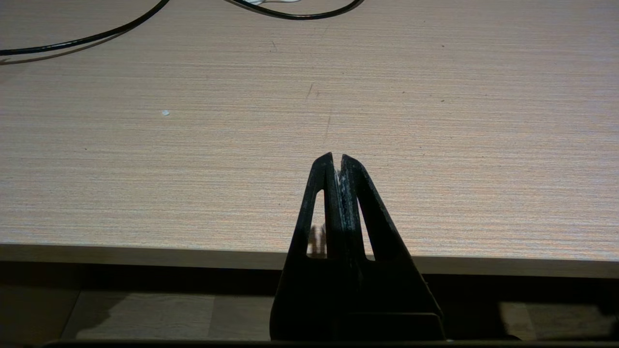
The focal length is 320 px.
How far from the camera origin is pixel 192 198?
249 millimetres

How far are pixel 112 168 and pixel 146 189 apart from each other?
4.1 cm

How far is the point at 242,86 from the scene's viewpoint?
1.063ft

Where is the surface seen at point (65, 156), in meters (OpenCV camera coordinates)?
(-0.215, -0.020, 0.276)

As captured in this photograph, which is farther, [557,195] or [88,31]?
[88,31]

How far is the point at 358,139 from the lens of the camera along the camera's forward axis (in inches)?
11.12

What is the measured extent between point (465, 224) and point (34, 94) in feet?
1.403

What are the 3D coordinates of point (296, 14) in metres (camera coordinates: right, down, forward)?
(-0.015, -0.211, 0.400)

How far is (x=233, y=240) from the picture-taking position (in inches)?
9.00

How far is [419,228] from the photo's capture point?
23.2 centimetres

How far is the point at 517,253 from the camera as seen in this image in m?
0.220

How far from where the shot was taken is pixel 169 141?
0.925 feet

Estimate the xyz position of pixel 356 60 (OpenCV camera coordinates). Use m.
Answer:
(0.055, -0.133, 0.349)

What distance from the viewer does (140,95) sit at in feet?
1.041

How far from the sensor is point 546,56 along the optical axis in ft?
1.147

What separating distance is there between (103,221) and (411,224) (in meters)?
0.234

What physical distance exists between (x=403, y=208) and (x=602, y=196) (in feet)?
0.533

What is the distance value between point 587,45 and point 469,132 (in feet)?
0.733

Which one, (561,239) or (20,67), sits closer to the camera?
(561,239)

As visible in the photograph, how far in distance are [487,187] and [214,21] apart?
14.45 inches

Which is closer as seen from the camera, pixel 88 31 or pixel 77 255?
pixel 77 255
